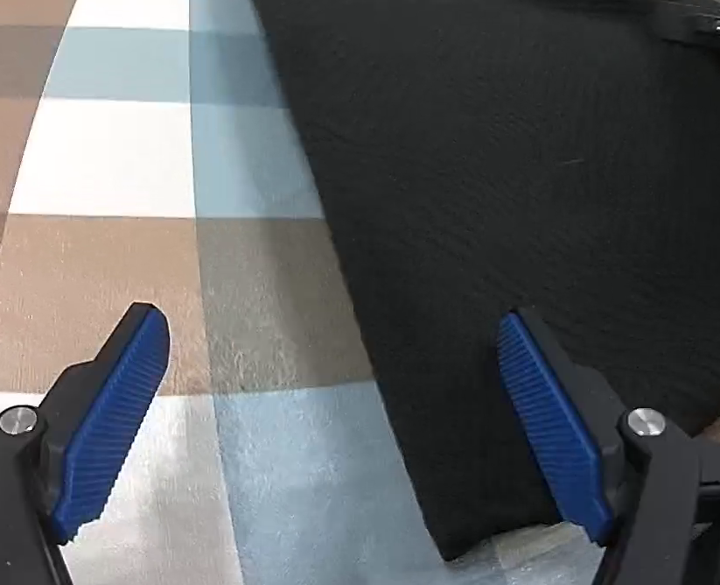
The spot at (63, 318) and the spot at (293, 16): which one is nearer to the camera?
Should be the spot at (63, 318).
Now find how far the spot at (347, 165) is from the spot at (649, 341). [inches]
4.3 inches
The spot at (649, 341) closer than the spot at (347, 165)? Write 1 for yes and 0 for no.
1
